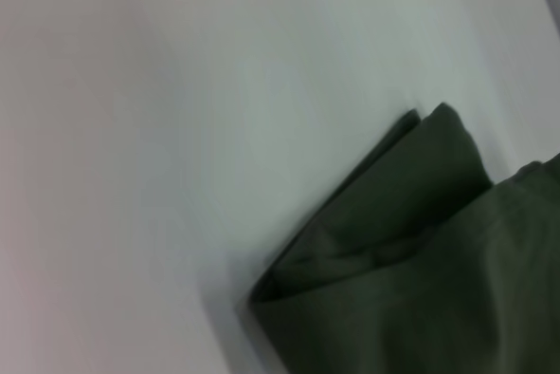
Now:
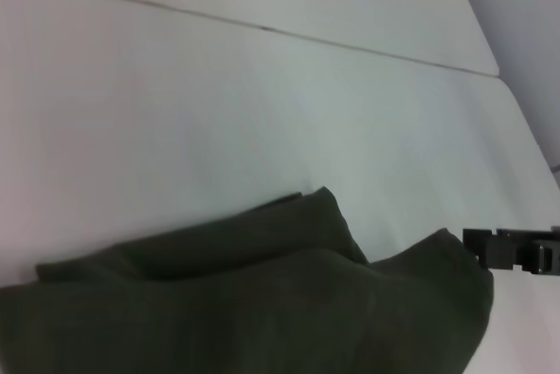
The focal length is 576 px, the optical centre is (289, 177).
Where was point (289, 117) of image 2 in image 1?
out of view
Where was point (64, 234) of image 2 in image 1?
[31, 56]
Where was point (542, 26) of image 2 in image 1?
out of view
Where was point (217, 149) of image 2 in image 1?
out of view
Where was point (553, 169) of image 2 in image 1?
out of view
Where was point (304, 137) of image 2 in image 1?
out of view
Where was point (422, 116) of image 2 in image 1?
out of view
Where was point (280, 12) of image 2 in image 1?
out of view
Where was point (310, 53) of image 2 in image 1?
out of view
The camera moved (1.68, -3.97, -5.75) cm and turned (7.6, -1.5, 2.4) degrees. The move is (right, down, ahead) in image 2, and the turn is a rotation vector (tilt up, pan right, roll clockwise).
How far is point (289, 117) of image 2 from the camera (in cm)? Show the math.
Same point in image 1: out of view, so can't triangulate
Depth by eye ≈ 43.8 cm
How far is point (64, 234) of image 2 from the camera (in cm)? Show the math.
Same point in image 1: (31, 56)
Lens distortion: small
Without the rotation = (31, 56) rotated by (-7.6, 1.5, -2.4) degrees = (50, 145)
Disparity in y = 145 − 234 = -89 px
Pixels from centre = 145 − 177 = -32 px
Depth = (focal length × move down − pixels from centre × move ahead) ÷ disparity = (576 × (-3.97) − (-32) × (-5.75)) ÷ (-89) = (-2286.72 − 184) ÷ (-89) = -2470.72 ÷ (-89) = 27.8 cm
